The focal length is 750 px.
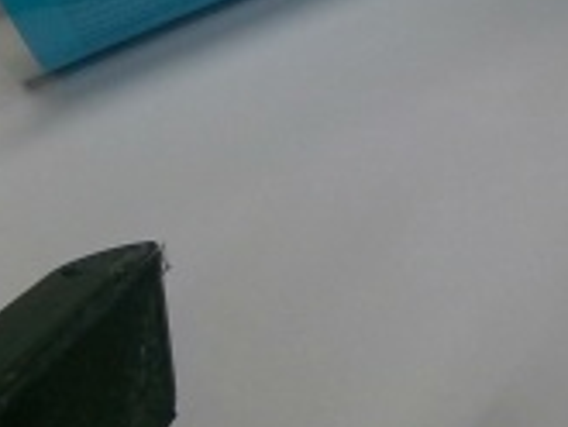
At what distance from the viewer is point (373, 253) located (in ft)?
0.667

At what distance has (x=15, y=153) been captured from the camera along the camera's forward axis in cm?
25.9

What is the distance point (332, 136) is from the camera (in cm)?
23.4

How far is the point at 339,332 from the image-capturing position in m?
0.191

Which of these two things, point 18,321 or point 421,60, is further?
point 421,60

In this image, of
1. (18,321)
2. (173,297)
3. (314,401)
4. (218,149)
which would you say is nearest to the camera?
(18,321)

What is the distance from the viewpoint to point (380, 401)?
0.176 meters

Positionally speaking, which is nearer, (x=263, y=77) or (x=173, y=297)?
(x=173, y=297)

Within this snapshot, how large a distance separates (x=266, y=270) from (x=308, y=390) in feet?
0.126

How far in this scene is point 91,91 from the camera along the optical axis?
0.891 feet

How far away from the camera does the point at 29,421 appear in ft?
0.235

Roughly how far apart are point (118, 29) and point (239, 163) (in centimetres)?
7.0

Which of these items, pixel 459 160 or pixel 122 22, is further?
pixel 122 22

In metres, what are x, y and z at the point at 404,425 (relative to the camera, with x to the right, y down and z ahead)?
(0.028, 0.049, 0.171)

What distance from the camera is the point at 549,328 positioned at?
0.580ft

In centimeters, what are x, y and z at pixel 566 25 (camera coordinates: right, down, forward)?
(9.6, -6.4, 24.3)

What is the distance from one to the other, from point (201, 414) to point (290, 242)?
53 mm

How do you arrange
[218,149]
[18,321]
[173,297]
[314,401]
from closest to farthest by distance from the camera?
1. [18,321]
2. [314,401]
3. [173,297]
4. [218,149]

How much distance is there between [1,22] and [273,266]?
0.118 metres

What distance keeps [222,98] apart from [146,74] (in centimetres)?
3.2

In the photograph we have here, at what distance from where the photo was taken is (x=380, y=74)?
247 millimetres

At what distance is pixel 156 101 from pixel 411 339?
12.6 cm

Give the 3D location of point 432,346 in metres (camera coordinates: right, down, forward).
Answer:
(0.037, 0.033, 0.182)
